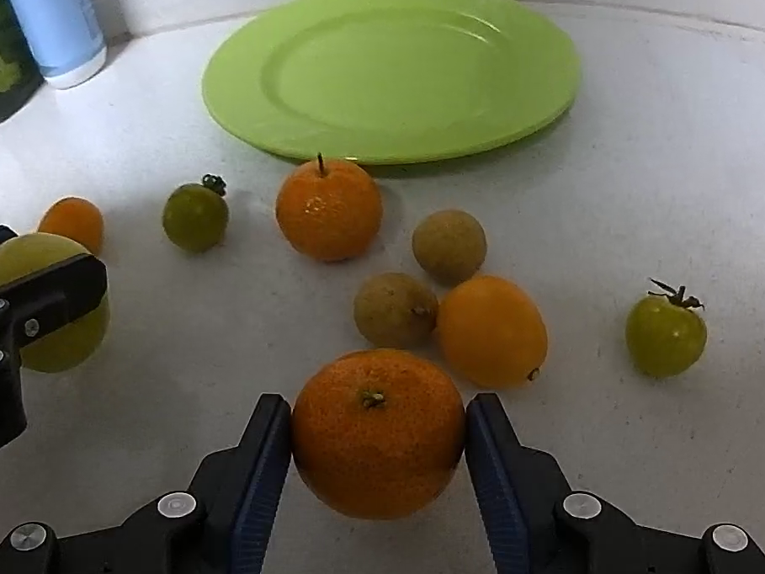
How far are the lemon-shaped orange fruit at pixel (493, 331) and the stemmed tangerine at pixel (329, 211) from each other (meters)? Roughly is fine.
0.07 m.
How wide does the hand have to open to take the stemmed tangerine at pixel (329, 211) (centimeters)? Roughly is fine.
4 cm.
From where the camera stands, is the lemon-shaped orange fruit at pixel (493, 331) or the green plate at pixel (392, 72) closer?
The lemon-shaped orange fruit.
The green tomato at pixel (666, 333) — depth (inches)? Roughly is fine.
6 in.
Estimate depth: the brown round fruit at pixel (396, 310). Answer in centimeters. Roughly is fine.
17 cm.
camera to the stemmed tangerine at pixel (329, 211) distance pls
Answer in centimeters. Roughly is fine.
19 cm.
